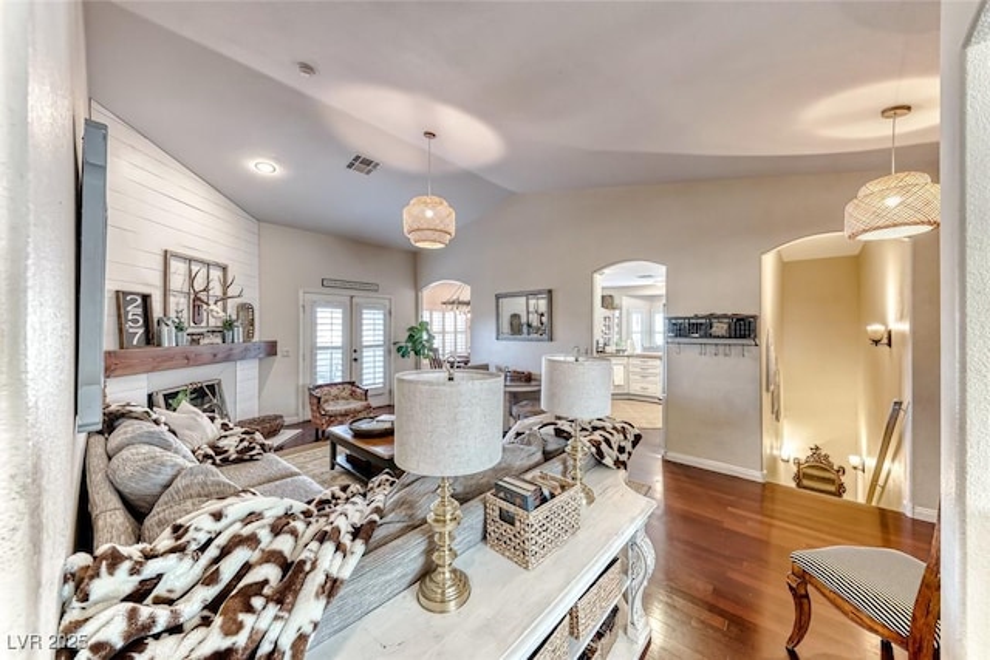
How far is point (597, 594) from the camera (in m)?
1.355
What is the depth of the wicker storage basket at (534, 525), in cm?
119.9
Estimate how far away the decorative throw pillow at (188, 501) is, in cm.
128.3
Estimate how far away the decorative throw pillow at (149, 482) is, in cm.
139.4
